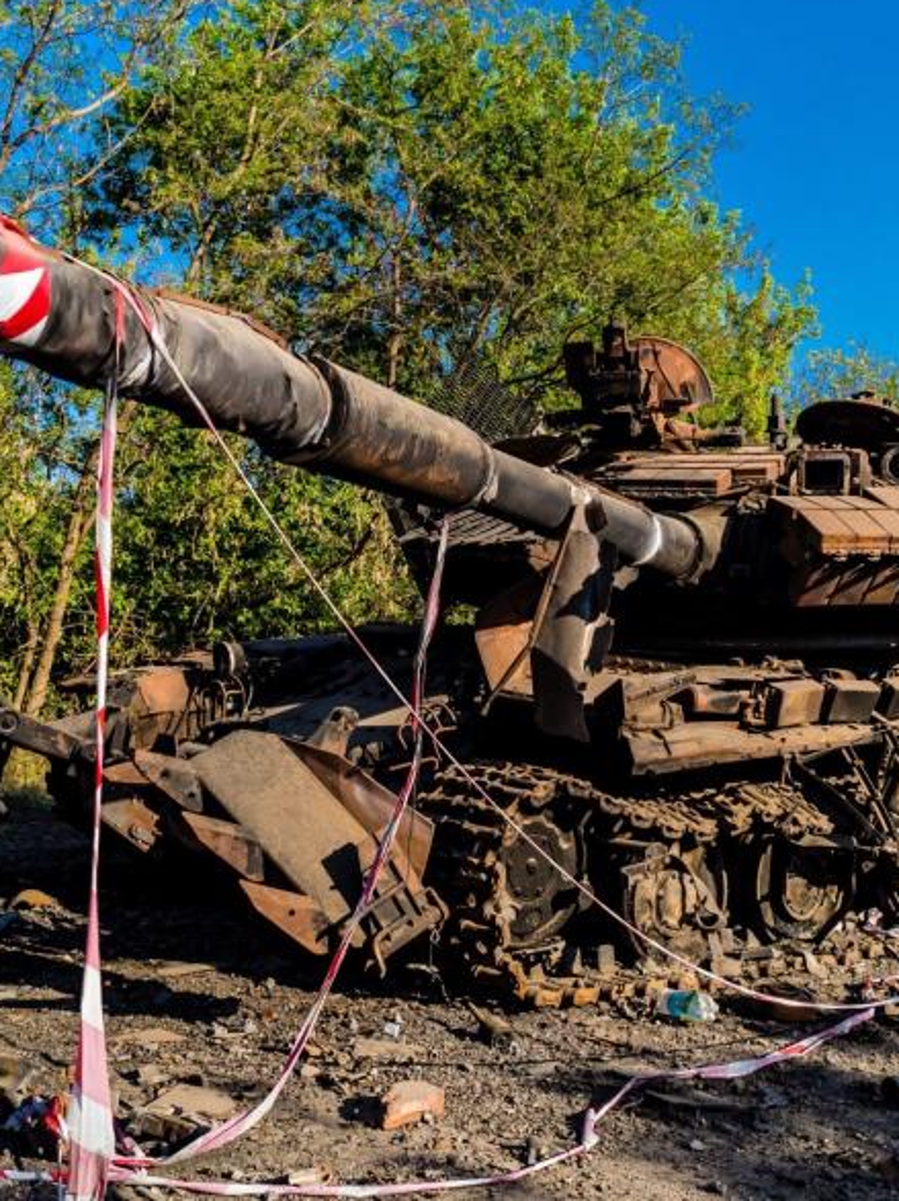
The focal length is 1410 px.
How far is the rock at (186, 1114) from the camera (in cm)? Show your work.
Edge pixels: (134, 1134), (224, 1091)
Actual span ≈ 34.3 cm
Apparent span = √((224 − 134)² + (1134 − 1091)²) = 100 px
Distance from the camera = focal length × actual span / apparent span = 1410 × 34.3 / 100 = 483.6 cm
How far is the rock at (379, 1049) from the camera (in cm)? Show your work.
Edge pixels: (352, 1047), (414, 1053)
Actual span ≈ 25.3 cm
Apparent span = √((414 − 352)² + (1053 − 1047)²) = 62 px
Distance from the camera = focal length × actual span / apparent span = 1410 × 25.3 / 62 = 575.4 cm
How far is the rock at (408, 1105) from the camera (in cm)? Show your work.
Edge pixels: (382, 1109), (445, 1094)
Actual span ≈ 22.7 cm
Apparent span = √((445 − 382)² + (1109 − 1094)²) = 65 px
Distance from the camera = focal length × actual span / apparent span = 1410 × 22.7 / 65 = 492.4 cm
